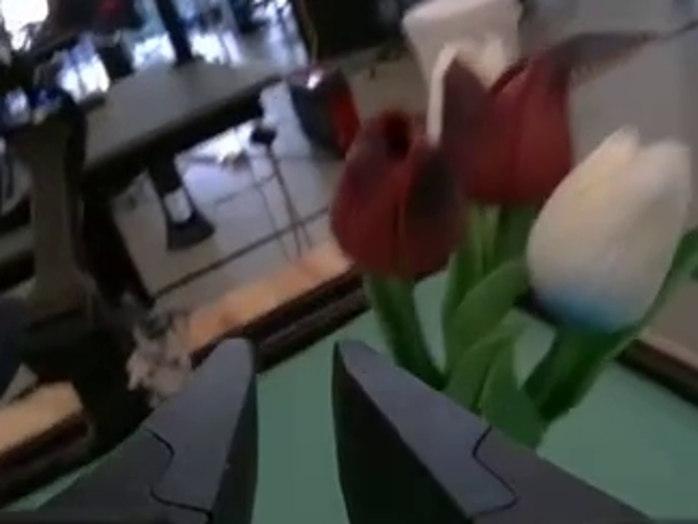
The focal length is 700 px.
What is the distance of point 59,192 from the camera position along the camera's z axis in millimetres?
647

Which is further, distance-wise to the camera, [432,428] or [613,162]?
[613,162]

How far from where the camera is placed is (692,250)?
0.201m

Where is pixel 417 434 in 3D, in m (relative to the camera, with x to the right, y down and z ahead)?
(0.007, 0.019, 0.079)

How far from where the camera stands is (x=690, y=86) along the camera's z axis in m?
2.979

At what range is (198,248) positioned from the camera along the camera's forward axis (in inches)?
119.14

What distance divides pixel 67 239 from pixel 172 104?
600mm

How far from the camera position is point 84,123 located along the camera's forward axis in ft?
2.437

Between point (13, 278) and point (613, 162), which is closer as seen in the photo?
point (613, 162)

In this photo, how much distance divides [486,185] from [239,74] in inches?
41.38

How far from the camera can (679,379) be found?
1.716ft

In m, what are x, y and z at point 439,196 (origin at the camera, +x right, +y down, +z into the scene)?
(0.021, -0.016, 0.174)

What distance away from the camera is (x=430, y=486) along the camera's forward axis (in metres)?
0.075

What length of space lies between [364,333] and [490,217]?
0.460m

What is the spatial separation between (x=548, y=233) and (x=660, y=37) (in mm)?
3759

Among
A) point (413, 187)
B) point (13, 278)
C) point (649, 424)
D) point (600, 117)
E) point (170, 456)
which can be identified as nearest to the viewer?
point (170, 456)

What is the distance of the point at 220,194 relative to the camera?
3.519 metres

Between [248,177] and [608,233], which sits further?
[248,177]

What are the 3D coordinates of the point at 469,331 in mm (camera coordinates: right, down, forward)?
(33, 20, 211)

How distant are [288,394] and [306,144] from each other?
10.380 ft

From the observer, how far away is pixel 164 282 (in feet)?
9.350

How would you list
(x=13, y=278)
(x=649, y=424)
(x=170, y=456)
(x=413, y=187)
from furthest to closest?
(x=13, y=278) > (x=649, y=424) > (x=413, y=187) > (x=170, y=456)

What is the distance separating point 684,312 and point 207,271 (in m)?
1.692
